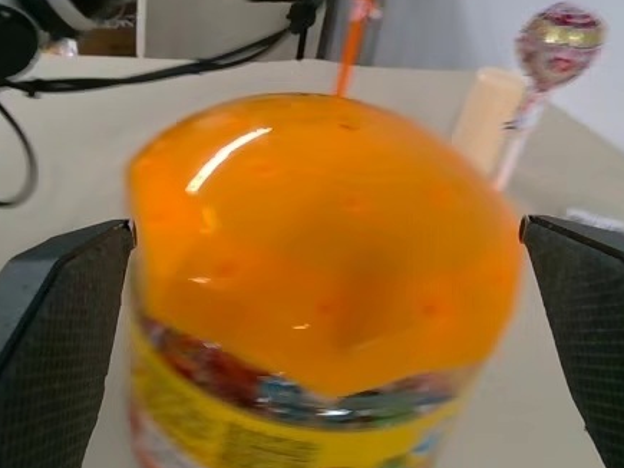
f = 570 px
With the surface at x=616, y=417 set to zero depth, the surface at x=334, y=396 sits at 8.7 centimeters.
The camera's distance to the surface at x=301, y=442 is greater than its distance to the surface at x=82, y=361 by 9.6 centimeters.
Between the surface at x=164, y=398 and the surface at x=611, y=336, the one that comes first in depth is the surface at x=611, y=336.
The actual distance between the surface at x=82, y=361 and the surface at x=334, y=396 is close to 9.7 centimeters.
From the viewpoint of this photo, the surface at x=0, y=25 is 32.0 centimeters away.
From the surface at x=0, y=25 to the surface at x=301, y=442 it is 29.6 centimeters.
